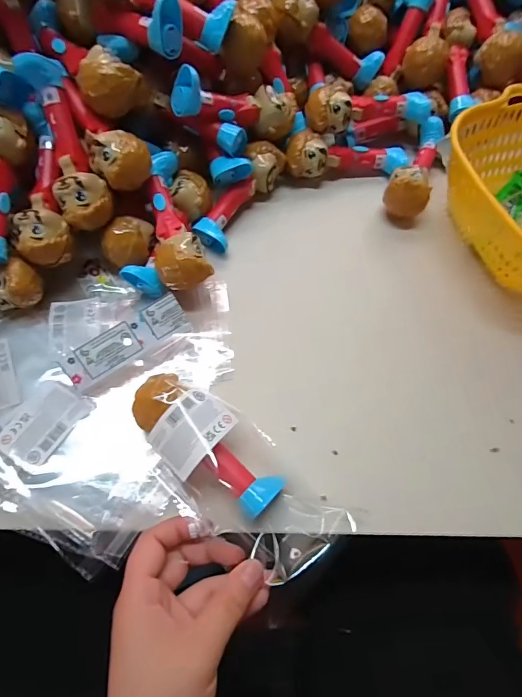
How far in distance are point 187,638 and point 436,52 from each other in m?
0.542

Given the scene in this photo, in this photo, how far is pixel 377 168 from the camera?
1.427 feet

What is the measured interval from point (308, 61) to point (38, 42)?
0.261 meters

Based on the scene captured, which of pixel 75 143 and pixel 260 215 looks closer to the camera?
pixel 75 143

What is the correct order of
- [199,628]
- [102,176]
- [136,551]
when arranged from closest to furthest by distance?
1. [199,628]
2. [136,551]
3. [102,176]

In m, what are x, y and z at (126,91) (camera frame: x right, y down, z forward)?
(-0.108, -0.206, 0.327)

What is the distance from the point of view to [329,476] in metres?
0.309

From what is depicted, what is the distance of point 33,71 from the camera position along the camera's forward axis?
31.0cm

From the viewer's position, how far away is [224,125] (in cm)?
36.8

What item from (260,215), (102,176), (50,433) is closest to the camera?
(50,433)

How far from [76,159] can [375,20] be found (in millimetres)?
348

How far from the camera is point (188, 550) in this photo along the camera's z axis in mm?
280

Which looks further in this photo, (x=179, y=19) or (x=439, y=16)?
(x=439, y=16)

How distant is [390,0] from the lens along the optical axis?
17.44 inches

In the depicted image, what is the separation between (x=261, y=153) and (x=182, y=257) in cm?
15.2

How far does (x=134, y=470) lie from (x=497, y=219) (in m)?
0.350

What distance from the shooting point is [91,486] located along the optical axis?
295 mm

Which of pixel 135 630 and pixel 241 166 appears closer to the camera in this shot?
pixel 135 630

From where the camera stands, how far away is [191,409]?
0.277m

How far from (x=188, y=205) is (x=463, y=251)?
27.1 centimetres

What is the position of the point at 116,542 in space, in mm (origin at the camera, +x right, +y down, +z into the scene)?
(-95, 127, 269)

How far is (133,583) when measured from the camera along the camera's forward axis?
0.245 meters

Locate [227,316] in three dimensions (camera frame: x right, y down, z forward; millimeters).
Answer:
(-30, -29, 363)
